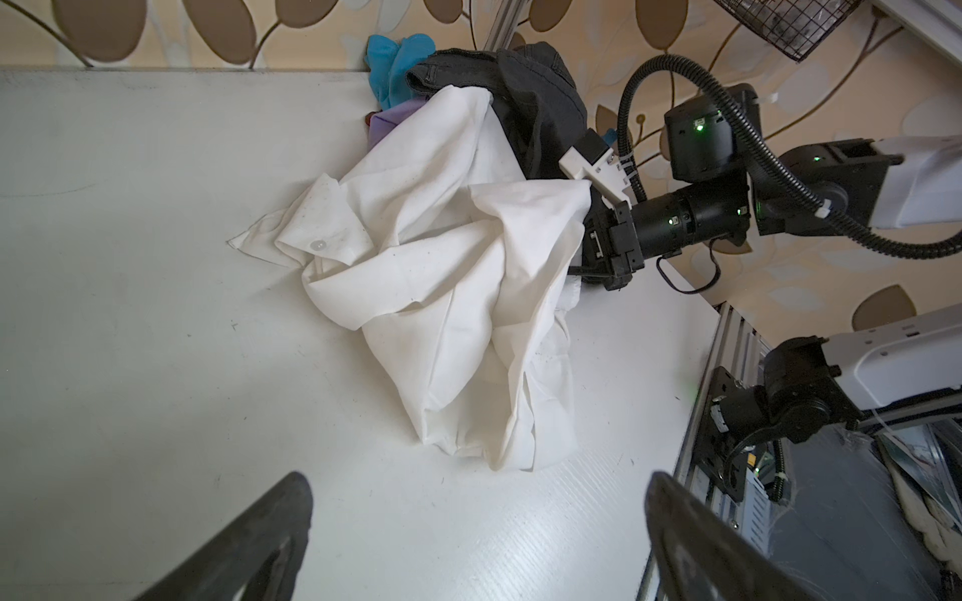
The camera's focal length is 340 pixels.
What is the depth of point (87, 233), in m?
0.262
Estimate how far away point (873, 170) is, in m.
0.256
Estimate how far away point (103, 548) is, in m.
0.186
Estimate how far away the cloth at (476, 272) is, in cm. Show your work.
True span ~ 21.5 cm
Edge pixels: (382, 365), (571, 180)
Span in the image = sqrt((571 - 382)**2 + (365 - 180)**2) = 264 px
Distance from the camera = focal length * true span / span in the image = 340 * 21.5 / 264 = 27.7 cm
